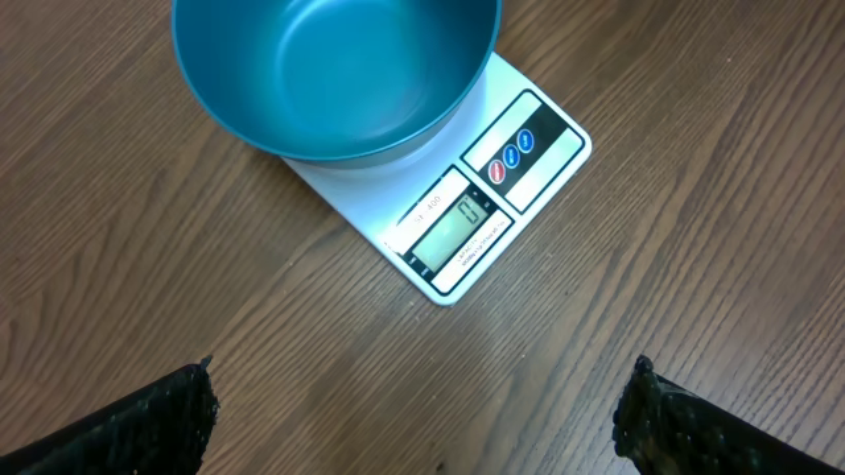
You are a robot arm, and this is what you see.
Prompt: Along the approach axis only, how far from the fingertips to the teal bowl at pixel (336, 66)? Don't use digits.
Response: Twenty-three centimetres

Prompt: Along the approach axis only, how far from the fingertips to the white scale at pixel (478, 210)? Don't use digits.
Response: Nineteen centimetres

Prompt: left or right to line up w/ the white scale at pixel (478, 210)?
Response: Right

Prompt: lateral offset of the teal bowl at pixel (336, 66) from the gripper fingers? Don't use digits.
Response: Six centimetres left

